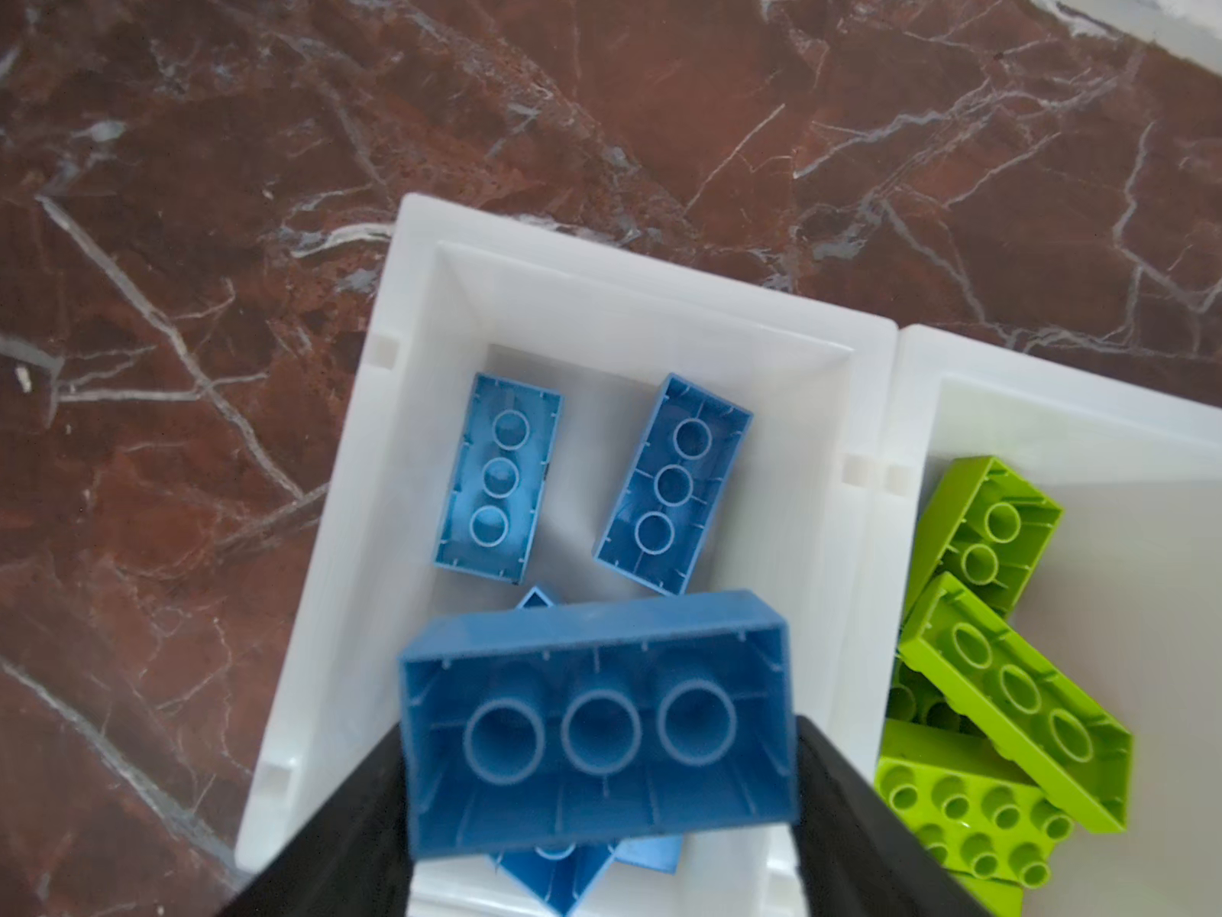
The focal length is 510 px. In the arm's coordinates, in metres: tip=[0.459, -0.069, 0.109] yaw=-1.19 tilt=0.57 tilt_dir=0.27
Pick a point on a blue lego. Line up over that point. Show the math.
Blue lego: at (598, 715)
Going straight down, the gripper lands at: (597, 753)
Error right in the picture ≈ 0.000 m
Error up in the picture ≈ 0.008 m
Picture right, in the arm's axes = (cos(yaw), sin(yaw)) = (cos(-1.19), sin(-1.19)) = (0.372, -0.928)
Picture up, in the arm's axes = (-sin(yaw), cos(yaw)) = (0.928, 0.372)
Move = error right × picture right + error up × picture up = 0.000 × (0.372, -0.928) + 0.008 × (0.928, 0.372) = (0.007, 0.003) m
Target = tip + move = (0.459, -0.069) + (0.007, 0.003) = (0.466, -0.066) m
Distance to move = √(0.007² + 0.003²) = 0.008 m
Lined up before the move (within 0.02 m)? 0.008 < 0.02, so yes
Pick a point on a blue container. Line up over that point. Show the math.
Blue container: at (380, 444)
Going straight down, the gripper lands at: (597, 753)
Error right in the picture ≈ -0.047 m
Error up in the picture ≈ 0.055 m
Picture right, in the arm's axes = (cos(yaw), sin(yaw)) = (cos(-1.19), sin(-1.19)) = (0.372, -0.928)
Picture up, in the arm's axes = (-sin(yaw), cos(yaw)) = (0.928, 0.372)
Move = error right × picture right + error up × picture up = -0.047 × (0.372, -0.928) + 0.055 × (0.928, 0.372) = (0.034, 0.064) m
Target = tip + move = (0.459, -0.069) + (0.034, 0.064) = (0.493, -0.005) m
Distance to move = √(0.034² + 0.064²) = 0.072 m
Lined up before the move (within 0.02 m)? 0.072 ≥ 0.02, so no
